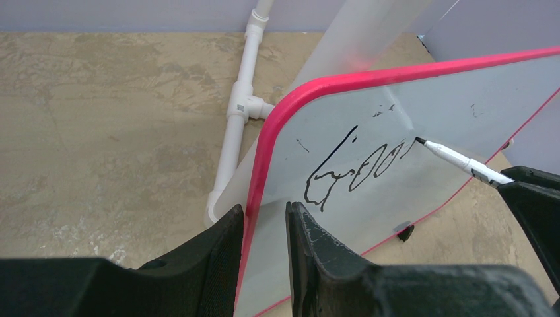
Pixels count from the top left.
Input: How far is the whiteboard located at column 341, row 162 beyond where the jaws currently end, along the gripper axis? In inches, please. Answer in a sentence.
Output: The gripper's remaining advance to be level with the whiteboard located at column 341, row 162 is 0.9 in.
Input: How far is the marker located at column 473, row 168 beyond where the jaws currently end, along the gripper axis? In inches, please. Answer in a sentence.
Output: The gripper's remaining advance to be level with the marker located at column 473, row 168 is 1.5 in.
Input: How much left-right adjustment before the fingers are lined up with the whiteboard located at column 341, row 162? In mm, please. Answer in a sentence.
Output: I need to move sideways to line up with the whiteboard located at column 341, row 162, and the move is 39 mm right.
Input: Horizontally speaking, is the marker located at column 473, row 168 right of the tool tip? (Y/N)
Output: Y.
